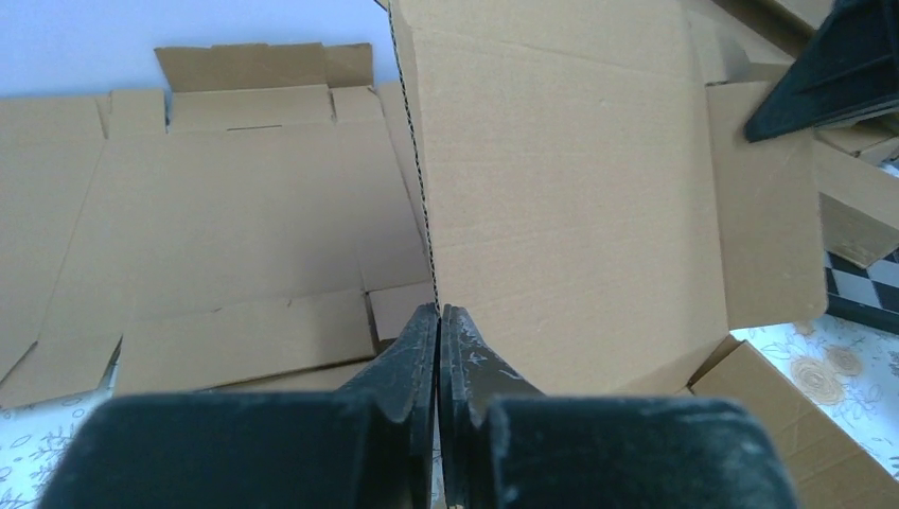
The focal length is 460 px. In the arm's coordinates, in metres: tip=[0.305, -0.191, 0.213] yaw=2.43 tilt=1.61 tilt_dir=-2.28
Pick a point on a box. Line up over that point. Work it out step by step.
Box: pixel (207, 214)
Spot straight below the gripper: (417, 490)
Offset right in the picture ≈ -0.209 m
Offset up in the picture ≈ 0.227 m
Picture right, in the arm's axes = (cos(yaw), sin(yaw)) = (cos(2.43), sin(2.43)) = (-0.757, 0.653)
Picture up, in the arm's axes = (-sin(yaw), cos(yaw)) = (-0.653, -0.757)
Move = offset right × picture right + offset up × picture up = -0.209 × (-0.757, 0.653) + 0.227 × (-0.653, -0.757) = (0.010, -0.308) m
Target = tip + move = (0.305, -0.191) + (0.010, -0.308) = (0.315, -0.499) m
Distance to move = √(0.010² + (-0.308)²) = 0.308 m
Lined up to begin with (within 0.02 m)? 0.308 ≥ 0.02, so no
